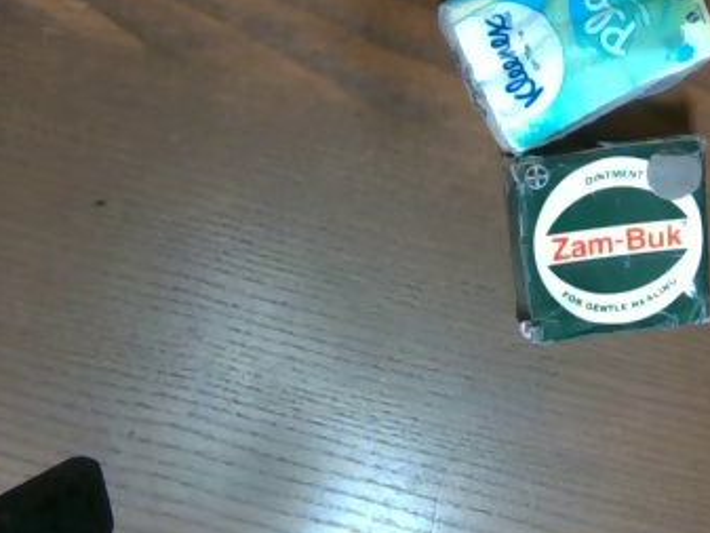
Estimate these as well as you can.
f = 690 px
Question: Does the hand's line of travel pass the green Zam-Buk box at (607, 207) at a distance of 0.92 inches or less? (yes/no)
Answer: no

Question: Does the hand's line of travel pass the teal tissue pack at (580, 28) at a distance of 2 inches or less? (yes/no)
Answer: no

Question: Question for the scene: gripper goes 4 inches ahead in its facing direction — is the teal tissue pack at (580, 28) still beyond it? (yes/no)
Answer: yes

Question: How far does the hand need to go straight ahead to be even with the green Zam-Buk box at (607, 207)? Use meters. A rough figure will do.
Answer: approx. 0.14 meters

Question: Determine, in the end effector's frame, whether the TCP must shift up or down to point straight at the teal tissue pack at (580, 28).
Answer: up

